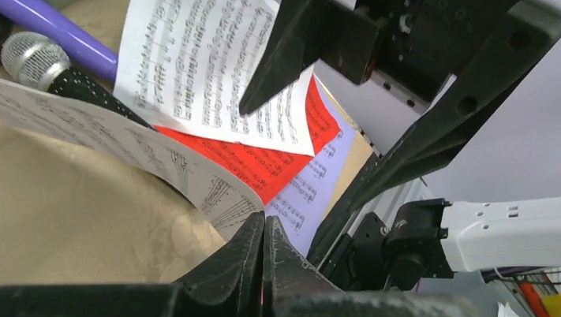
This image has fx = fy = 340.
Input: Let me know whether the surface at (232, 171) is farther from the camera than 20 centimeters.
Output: yes
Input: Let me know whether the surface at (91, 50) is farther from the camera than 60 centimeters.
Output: no
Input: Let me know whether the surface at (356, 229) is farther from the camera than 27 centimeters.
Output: yes
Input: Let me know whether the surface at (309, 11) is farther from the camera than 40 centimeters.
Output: no
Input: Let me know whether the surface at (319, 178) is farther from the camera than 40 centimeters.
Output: yes
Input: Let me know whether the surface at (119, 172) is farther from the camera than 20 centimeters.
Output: yes
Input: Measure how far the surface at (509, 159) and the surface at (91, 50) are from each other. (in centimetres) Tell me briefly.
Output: Looks like 64.7 centimeters.
